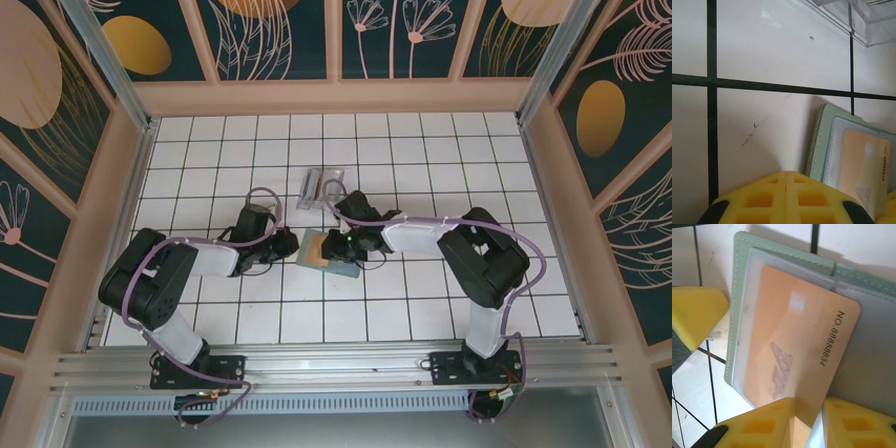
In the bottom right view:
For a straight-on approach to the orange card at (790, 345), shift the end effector 0.3 inches left and 1.2 inches up.
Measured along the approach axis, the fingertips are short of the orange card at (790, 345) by 0.3 inches.
